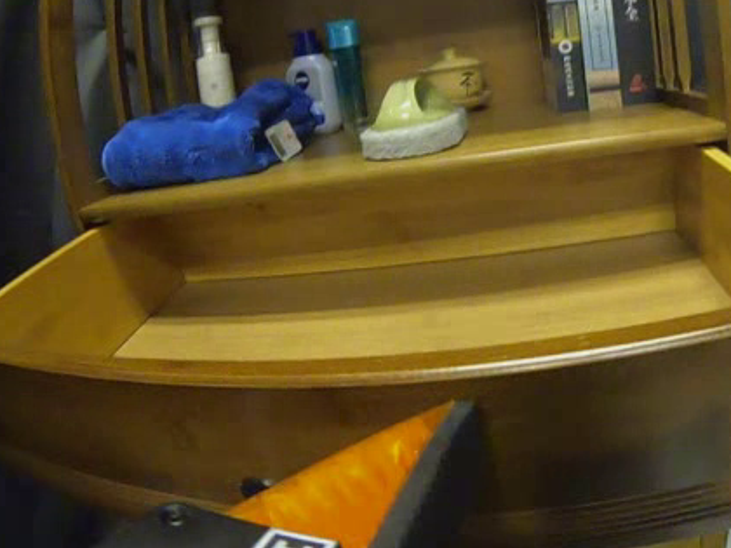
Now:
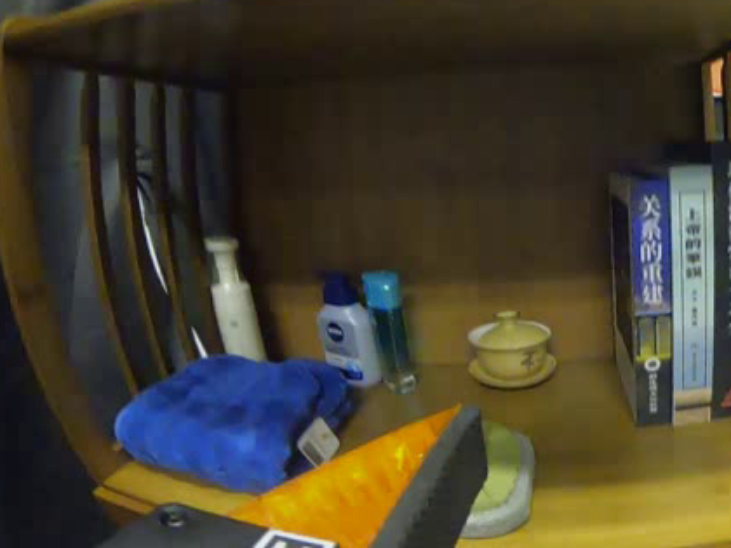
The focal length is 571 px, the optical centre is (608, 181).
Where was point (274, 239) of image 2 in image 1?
[250, 28]
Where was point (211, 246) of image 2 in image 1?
[199, 22]
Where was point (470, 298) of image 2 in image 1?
[417, 51]
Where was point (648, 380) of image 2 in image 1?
[563, 62]
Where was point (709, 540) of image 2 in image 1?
[613, 134]
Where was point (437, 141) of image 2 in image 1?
out of view
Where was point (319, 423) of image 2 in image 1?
[285, 124]
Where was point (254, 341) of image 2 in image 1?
[231, 104]
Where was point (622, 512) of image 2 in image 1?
[540, 134]
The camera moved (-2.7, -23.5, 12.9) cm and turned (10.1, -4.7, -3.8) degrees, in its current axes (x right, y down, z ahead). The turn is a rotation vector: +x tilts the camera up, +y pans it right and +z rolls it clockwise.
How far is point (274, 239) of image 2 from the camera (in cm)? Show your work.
Match in image 1: (250, 28)
Lens distortion: too large to triangulate
Depth: about 61.1 cm
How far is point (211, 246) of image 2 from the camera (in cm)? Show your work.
Match in image 1: (199, 22)
Lens distortion: too large to triangulate
Depth: about 49.8 cm
